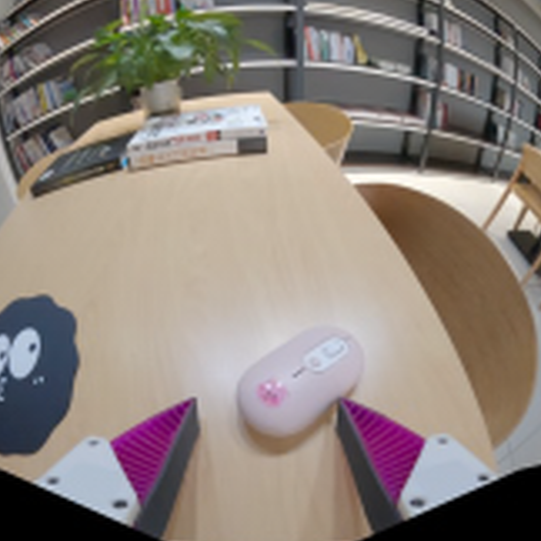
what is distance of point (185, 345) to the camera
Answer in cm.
Point (185, 345) sits about 23.8 cm away.

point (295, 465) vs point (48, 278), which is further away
Looks like point (48, 278).

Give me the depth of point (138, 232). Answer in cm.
Roughly 35.2 cm.

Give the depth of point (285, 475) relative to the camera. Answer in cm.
About 16.3 cm.

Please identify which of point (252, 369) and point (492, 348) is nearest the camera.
Pretty sure it's point (252, 369).

